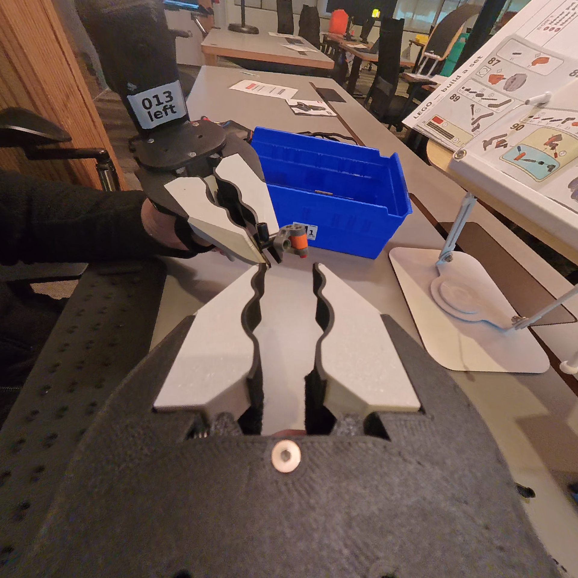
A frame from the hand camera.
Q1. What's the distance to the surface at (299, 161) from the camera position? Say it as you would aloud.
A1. five hundred two millimetres

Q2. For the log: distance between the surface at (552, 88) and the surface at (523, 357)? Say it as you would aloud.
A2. three hundred nine millimetres

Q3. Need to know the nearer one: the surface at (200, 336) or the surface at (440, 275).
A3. the surface at (200, 336)

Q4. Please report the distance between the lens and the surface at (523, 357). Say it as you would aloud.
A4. three hundred eighteen millimetres

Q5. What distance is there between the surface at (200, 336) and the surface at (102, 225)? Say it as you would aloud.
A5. three hundred five millimetres

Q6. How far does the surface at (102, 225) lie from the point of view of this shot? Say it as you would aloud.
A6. two hundred ninety-six millimetres

